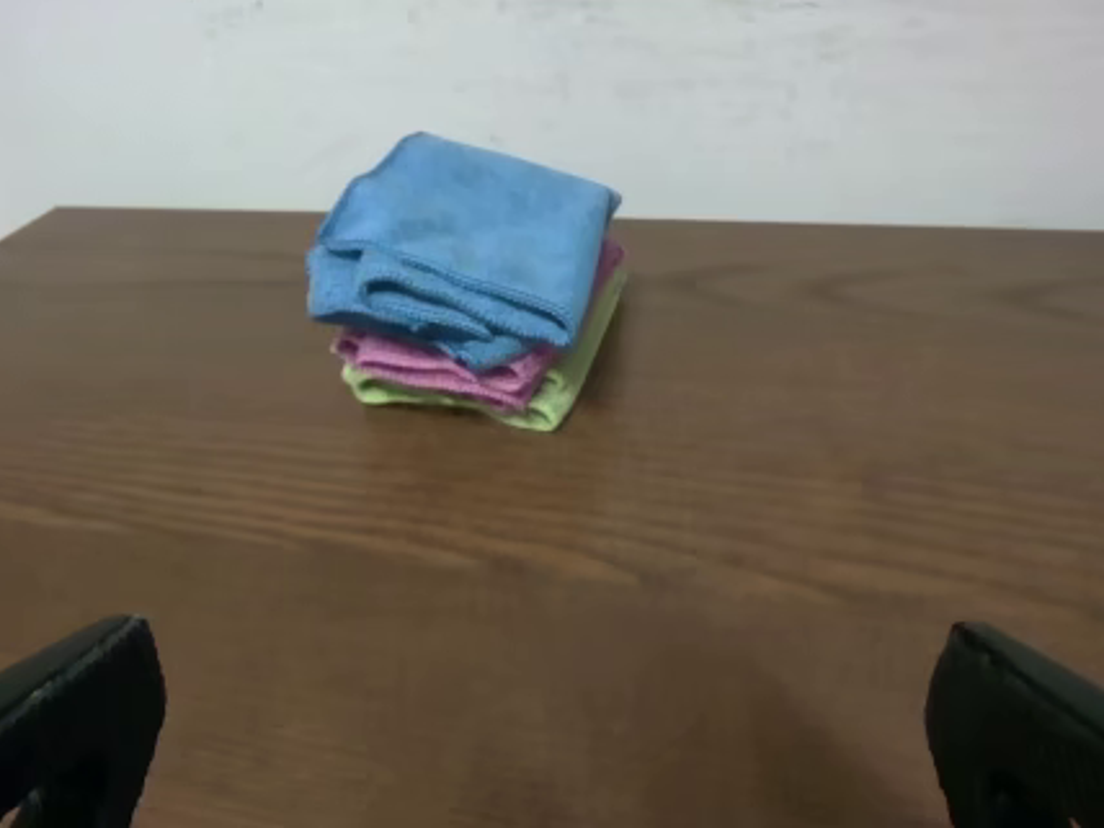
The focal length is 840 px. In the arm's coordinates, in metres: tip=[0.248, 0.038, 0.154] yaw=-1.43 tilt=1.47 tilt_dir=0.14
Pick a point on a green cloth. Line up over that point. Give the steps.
Green cloth: pixel (550, 403)
Where the gripper would land: below the picture
Gap right in the picture ~ 0.002 m
Gap up in the picture ~ 0.268 m
Picture right, in the arm's axes = (cos(yaw), sin(yaw)) = (cos(-1.43), sin(-1.43)) = (0.140, -0.990)
Picture up, in the arm's axes = (-sin(yaw), cos(yaw)) = (0.990, 0.140)
Move = gap right * picture right + gap up * picture up = 0.002 * (0.140, -0.990) + 0.268 * (0.990, 0.140) = (0.266, 0.036) m
New position = tip + move = (0.248, 0.038) + (0.266, 0.036) = (0.514, 0.074) m
Length of the move = sqrt(0.266**2 + 0.036**2) = 0.268 m
Already lined up (within 0.02 m)? 0.268 >= 0.02, so no
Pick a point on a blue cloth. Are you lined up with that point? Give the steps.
Blue cloth: pixel (455, 256)
Where the gripper would land: below the picture
Gap right in the picture ~ -0.039 m
Gap up in the picture ~ 0.283 m
Picture right, in the arm's axes = (cos(yaw), sin(yaw)) = (cos(-1.43), sin(-1.43)) = (0.140, -0.990)
Picture up, in the arm's axes = (-sin(yaw), cos(yaw)) = (0.990, 0.140)
Move = gap right * picture right + gap up * picture up = -0.039 * (0.140, -0.990) + 0.283 * (0.990, 0.140) = (0.275, 0.078) m
New position = tip + move = (0.248, 0.038) + (0.275, 0.078) = (0.523, 0.116) m
Length of the move = sqrt(0.275**2 + 0.078**2) = 0.286 m
Lined up (within 0.02 m)? 0.286 >= 0.02, so no
